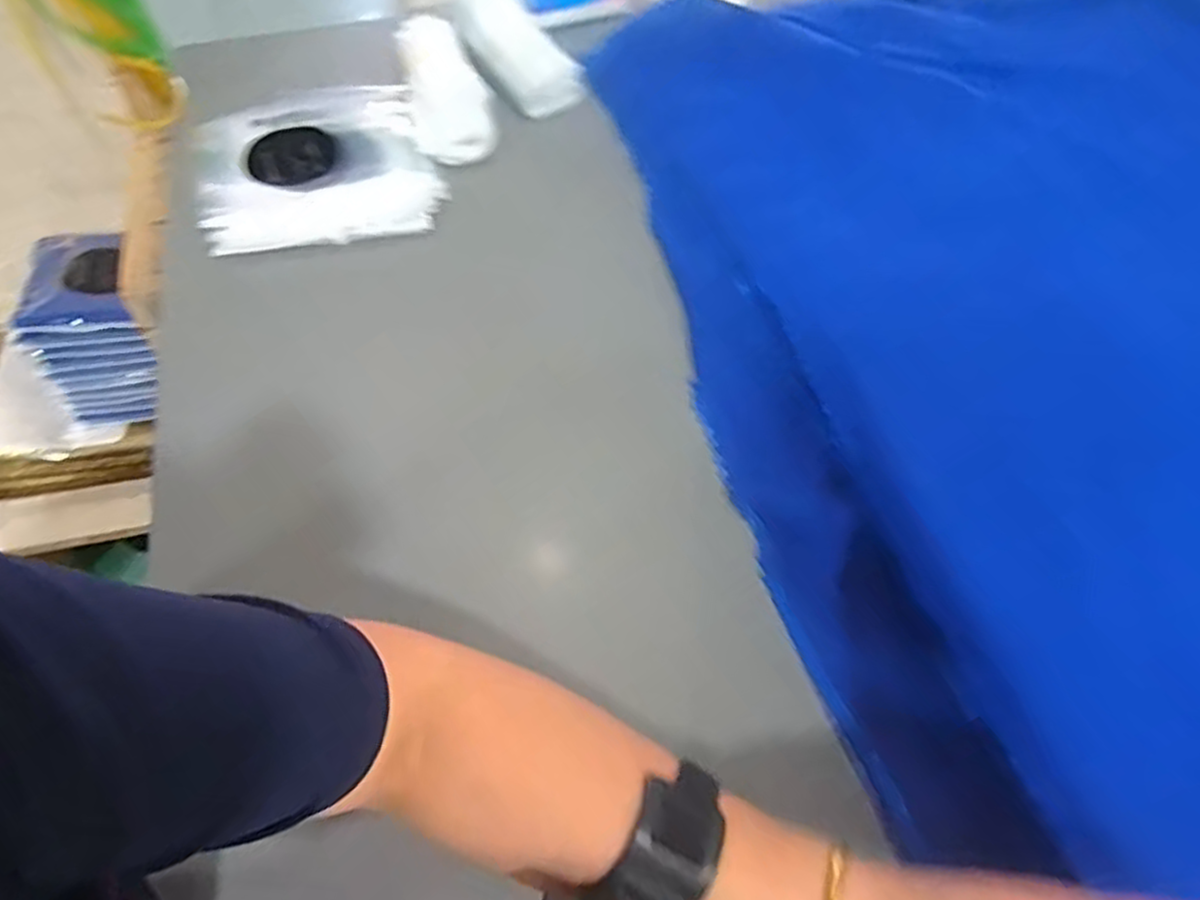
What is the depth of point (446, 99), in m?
0.764
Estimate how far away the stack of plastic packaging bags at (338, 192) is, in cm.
75.6
